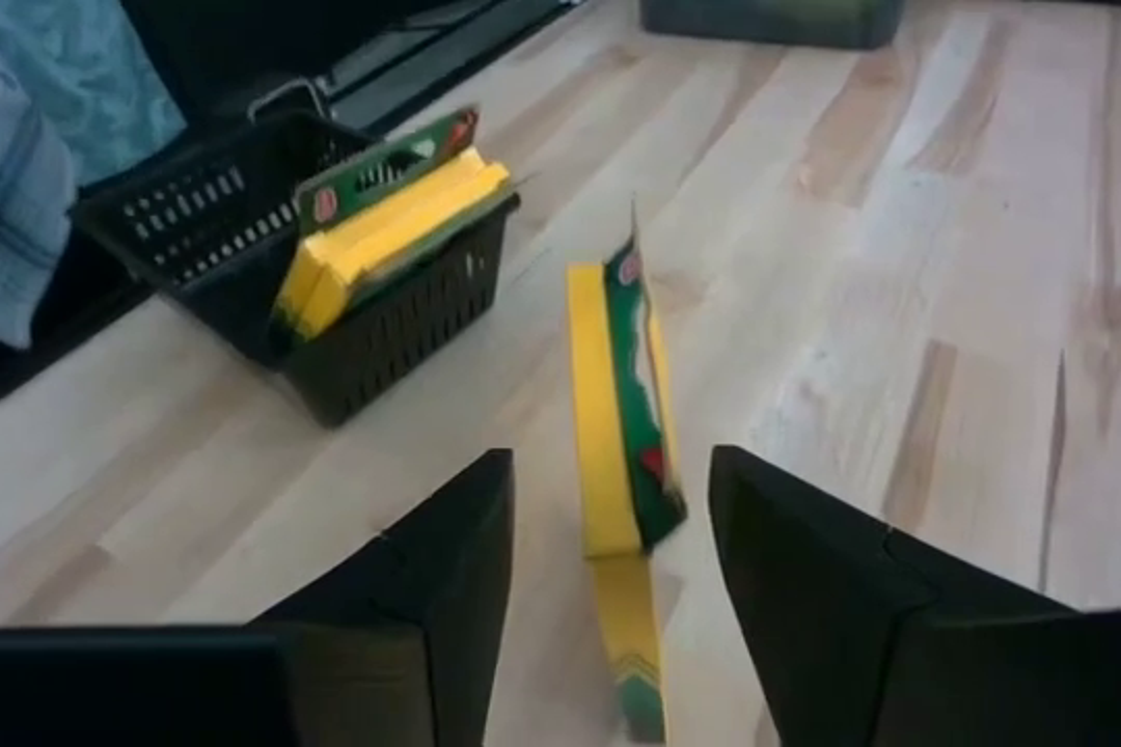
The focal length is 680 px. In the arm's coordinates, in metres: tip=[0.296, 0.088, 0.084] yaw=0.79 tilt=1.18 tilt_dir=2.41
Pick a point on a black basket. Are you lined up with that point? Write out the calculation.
Black basket: at (194, 220)
Going straight down, the gripper lands at: (629, 490)
Error right in the picture ≈ -0.184 m
Error up in the picture ≈ 0.202 m
Picture right, in the arm's axes = (cos(yaw), sin(yaw)) = (cos(0.79), sin(0.79)) = (0.704, 0.710)
Picture up, in the arm's axes = (-sin(yaw), cos(yaw)) = (-0.710, 0.704)
Move = error right × picture right + error up × picture up = -0.184 × (0.704, 0.710) + 0.202 × (-0.710, 0.704) = (-0.273, 0.012) m
Goal = tip + move = (0.296, 0.088) + (-0.273, 0.012) = (0.023, 0.100) m
Distance to move = √((-0.273)² + 0.012²) = 0.273 m
Lined up (within 0.02 m)? 0.273 ≥ 0.02, so no
